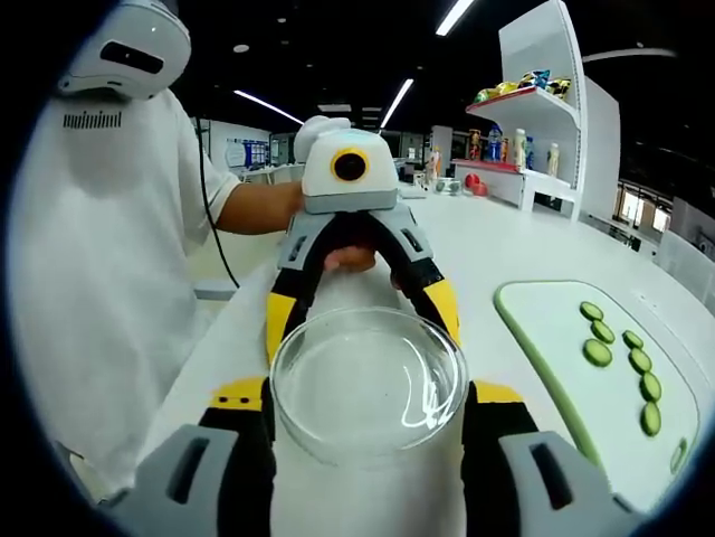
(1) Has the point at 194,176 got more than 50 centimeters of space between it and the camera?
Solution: No.
